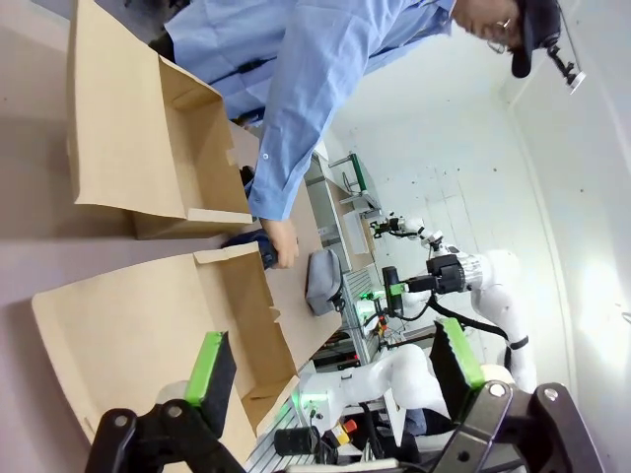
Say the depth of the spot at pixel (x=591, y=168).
Roughly 217.4 cm from the viewpoint.
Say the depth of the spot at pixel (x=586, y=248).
Roughly 249.2 cm from the viewpoint.
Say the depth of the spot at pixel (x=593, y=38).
Roughly 160.0 cm from the viewpoint.
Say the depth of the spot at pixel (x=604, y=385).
Roughly 232.2 cm from the viewpoint.
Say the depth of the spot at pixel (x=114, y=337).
Roughly 27.0 cm from the viewpoint.
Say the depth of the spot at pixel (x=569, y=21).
Roughly 175.6 cm from the viewpoint.
